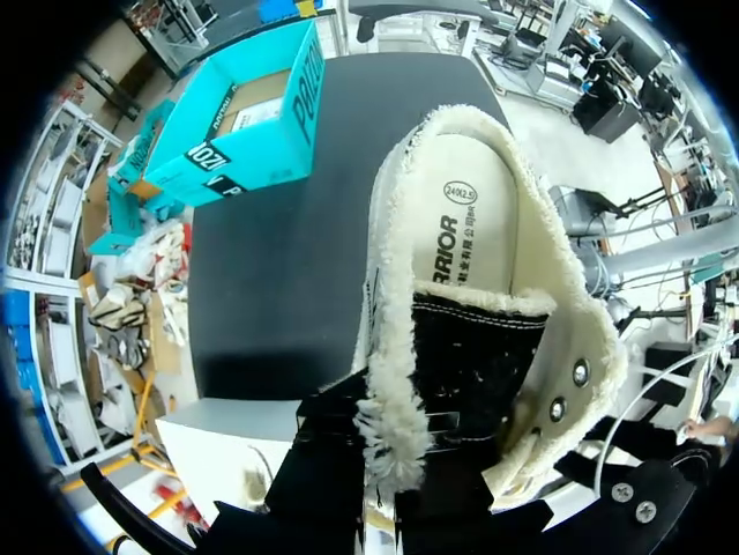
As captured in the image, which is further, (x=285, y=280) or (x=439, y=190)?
(x=285, y=280)

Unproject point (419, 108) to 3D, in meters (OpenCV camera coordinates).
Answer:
(0.088, -0.362, 0.401)

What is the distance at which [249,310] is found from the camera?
1.178ft

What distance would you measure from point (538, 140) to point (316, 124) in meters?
1.642

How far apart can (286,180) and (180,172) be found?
0.196 metres

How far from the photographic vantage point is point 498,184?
12.3 cm

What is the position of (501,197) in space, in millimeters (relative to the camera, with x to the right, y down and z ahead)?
(73, -51, 123)

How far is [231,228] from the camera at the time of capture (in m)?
0.374

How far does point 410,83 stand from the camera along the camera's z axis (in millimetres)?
411

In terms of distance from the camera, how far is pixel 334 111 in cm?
40.0

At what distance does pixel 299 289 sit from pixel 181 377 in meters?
1.424

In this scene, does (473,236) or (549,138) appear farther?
(549,138)

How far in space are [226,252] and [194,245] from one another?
0.296ft

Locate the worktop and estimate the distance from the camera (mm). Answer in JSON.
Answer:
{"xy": [289, 267], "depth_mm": 366}

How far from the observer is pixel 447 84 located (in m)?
0.412

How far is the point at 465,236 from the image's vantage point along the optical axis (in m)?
0.124

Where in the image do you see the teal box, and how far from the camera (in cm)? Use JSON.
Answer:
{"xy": [249, 115], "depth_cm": 40.6}

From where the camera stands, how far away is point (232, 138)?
239 mm

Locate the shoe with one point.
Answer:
(473,300)

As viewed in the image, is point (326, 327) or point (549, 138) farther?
point (549, 138)
